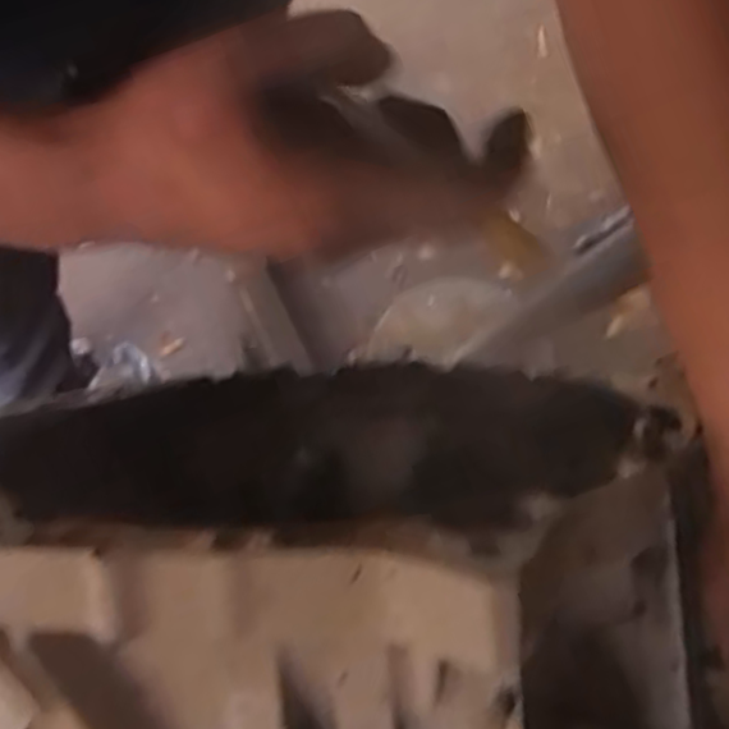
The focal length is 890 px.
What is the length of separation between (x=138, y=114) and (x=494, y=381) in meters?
0.297

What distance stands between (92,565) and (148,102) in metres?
0.148

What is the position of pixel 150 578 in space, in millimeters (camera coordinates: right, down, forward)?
(-62, 58, 264)

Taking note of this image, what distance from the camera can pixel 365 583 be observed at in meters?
0.256

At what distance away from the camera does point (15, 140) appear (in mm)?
298

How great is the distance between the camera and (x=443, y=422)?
54.9 centimetres

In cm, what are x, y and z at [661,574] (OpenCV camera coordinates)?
(9.9, 6.7, 31.9)

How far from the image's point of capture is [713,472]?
327 mm

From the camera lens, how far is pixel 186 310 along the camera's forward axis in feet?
4.612

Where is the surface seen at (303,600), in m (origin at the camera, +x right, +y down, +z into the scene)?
(-0.018, 0.063, 0.261)

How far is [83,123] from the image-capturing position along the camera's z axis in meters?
0.296

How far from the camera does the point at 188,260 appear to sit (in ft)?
4.576

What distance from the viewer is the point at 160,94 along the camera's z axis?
0.952 feet

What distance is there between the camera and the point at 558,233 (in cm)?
146.2
